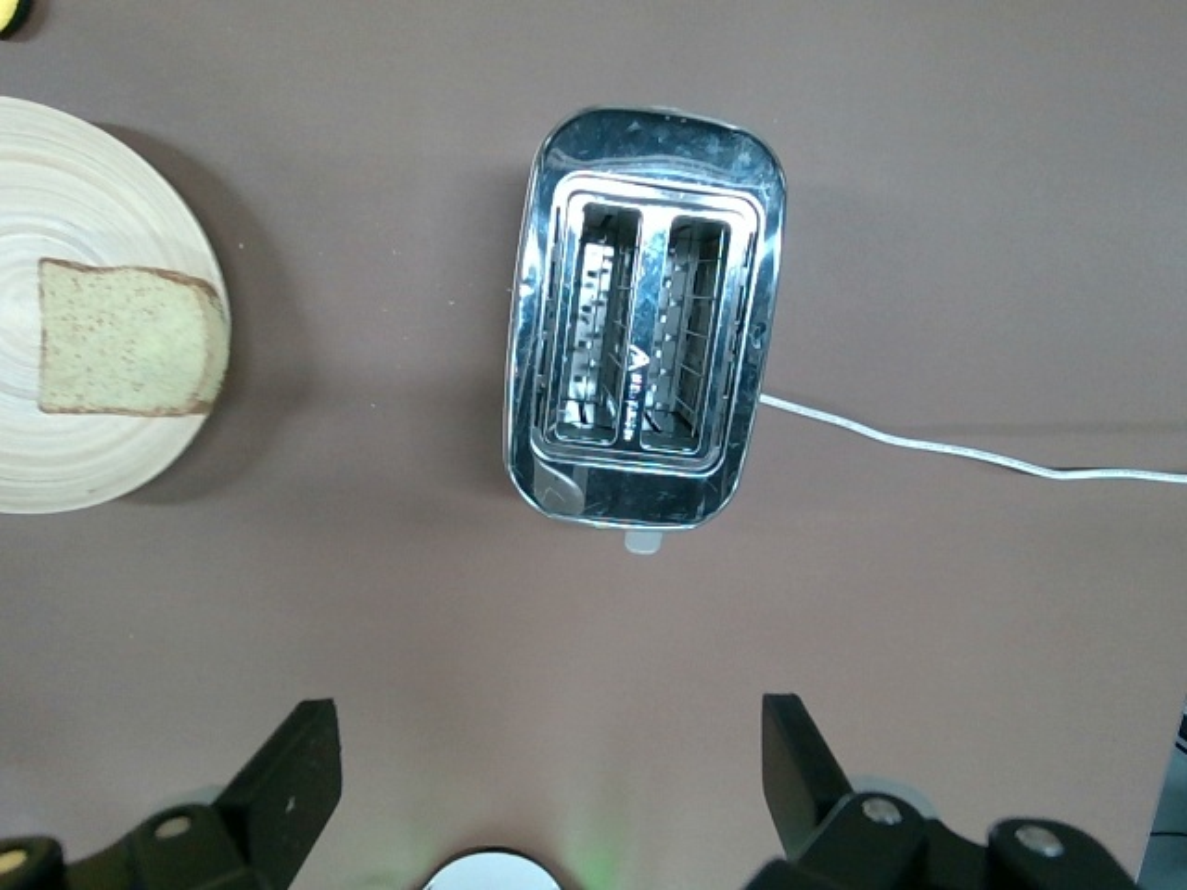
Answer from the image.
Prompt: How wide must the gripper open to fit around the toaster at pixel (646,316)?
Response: 15.5 centimetres

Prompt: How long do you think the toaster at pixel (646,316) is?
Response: 24.5 centimetres

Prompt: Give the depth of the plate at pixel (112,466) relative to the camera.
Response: 58.2 centimetres

